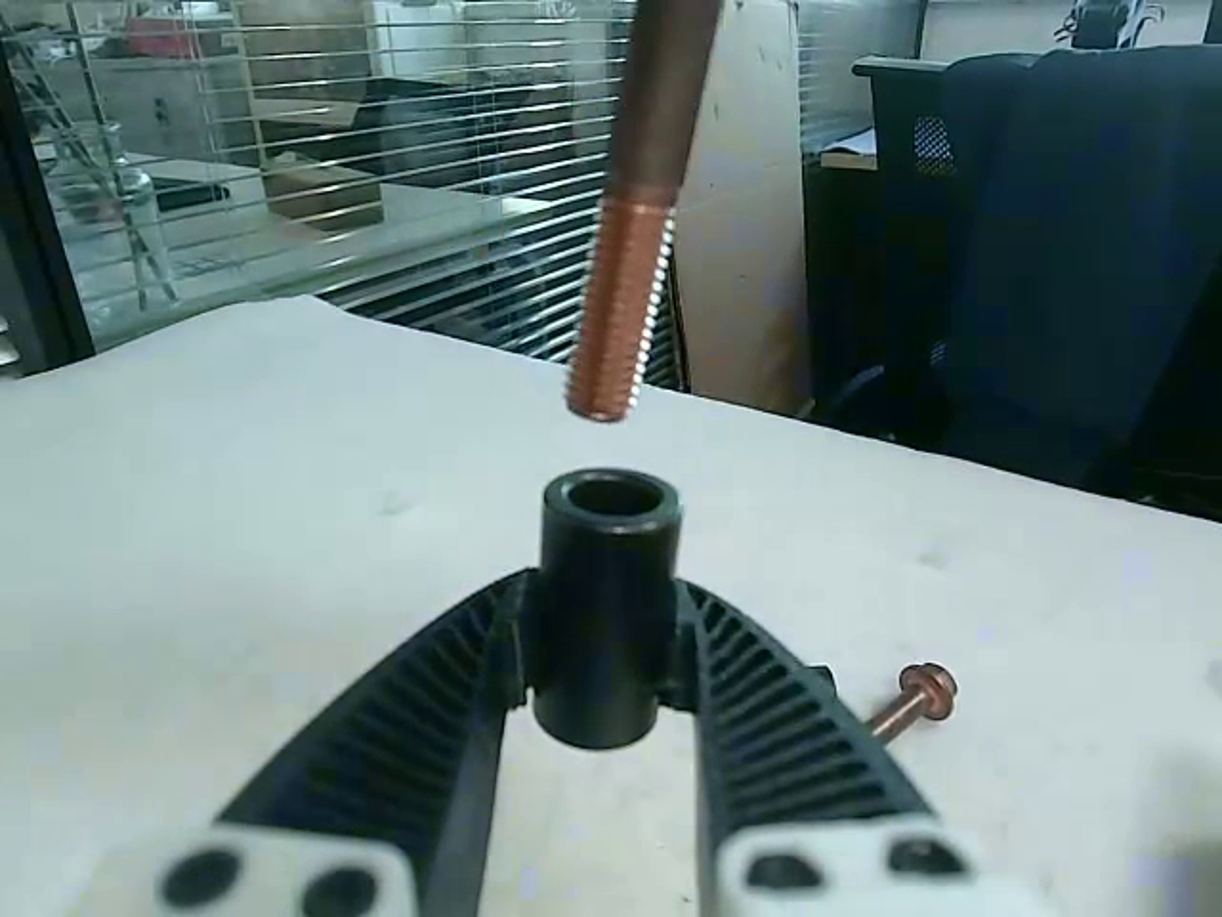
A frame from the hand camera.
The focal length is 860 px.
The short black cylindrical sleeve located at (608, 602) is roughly 2.0 cm across.
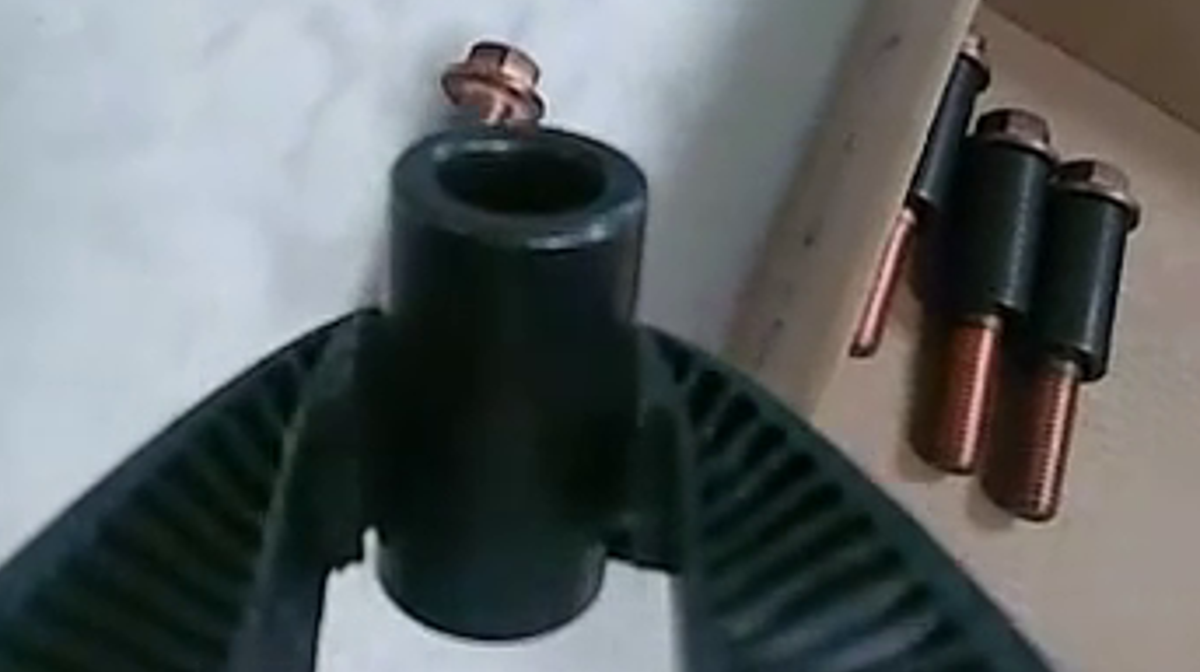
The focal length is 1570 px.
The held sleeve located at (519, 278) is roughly 2.3 cm across.
